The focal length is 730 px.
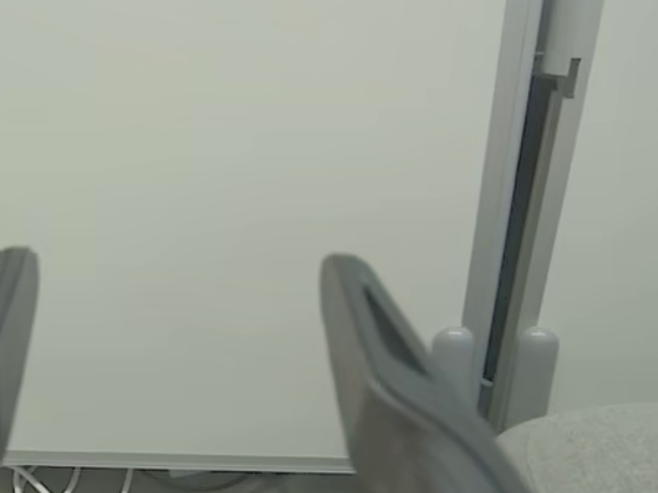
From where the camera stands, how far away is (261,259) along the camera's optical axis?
0.69 meters

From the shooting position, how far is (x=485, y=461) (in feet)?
0.26

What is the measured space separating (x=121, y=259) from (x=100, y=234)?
0.03 m

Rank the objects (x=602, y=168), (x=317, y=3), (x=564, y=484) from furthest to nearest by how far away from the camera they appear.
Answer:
(x=602, y=168)
(x=317, y=3)
(x=564, y=484)

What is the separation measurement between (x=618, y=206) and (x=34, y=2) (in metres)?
0.55

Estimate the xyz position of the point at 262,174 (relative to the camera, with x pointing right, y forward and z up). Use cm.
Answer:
(-6.2, 65.2, 6.5)

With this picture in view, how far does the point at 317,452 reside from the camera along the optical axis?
783 mm

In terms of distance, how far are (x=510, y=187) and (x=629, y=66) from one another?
137 mm

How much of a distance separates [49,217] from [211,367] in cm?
22.5

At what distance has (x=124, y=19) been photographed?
0.58m

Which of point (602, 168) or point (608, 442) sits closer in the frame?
point (608, 442)

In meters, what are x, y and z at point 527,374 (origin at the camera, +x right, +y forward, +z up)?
(0.192, 0.765, -0.128)

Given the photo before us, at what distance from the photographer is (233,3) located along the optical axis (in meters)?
0.59

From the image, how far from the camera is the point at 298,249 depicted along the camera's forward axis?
68.7 centimetres

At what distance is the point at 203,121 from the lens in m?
0.63

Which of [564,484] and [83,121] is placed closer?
[564,484]

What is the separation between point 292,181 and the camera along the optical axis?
65.9cm

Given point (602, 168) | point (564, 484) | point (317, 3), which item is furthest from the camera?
point (602, 168)

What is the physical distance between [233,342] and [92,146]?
24.1cm

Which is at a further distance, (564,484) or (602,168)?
(602,168)

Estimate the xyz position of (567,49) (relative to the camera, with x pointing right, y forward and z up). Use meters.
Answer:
(0.195, 0.647, 0.166)

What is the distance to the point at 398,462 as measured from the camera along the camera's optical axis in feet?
0.27

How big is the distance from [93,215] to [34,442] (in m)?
0.28
